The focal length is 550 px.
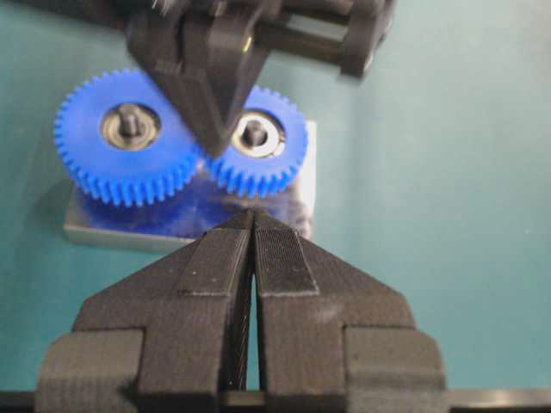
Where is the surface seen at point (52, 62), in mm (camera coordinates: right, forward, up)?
(-154, 395, 102)

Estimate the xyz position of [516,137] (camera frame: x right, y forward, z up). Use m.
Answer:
(0.188, 0.408, 0.049)

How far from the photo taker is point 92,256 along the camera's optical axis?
0.330 metres

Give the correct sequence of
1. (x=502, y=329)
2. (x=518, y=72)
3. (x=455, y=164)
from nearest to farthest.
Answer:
(x=502, y=329)
(x=455, y=164)
(x=518, y=72)

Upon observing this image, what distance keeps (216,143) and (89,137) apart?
0.097 meters

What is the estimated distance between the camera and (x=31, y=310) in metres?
0.311

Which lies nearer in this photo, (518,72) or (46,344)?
(46,344)

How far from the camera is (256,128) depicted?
11.56 inches

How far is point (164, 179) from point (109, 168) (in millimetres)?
30

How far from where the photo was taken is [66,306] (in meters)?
0.314

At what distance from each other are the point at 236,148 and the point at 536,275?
21.6 centimetres

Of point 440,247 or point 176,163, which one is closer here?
point 176,163

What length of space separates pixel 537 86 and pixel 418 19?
110mm

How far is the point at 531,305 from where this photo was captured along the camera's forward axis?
0.345 metres

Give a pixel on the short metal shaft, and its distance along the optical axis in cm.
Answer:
(253,132), 29.3 cm

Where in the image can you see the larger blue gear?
[125,138]

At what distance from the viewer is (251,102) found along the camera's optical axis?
311 millimetres

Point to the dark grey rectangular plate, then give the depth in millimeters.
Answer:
(185,226), 326 millimeters

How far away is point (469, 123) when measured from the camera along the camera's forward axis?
1.344 ft

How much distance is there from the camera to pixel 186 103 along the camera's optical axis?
221 millimetres
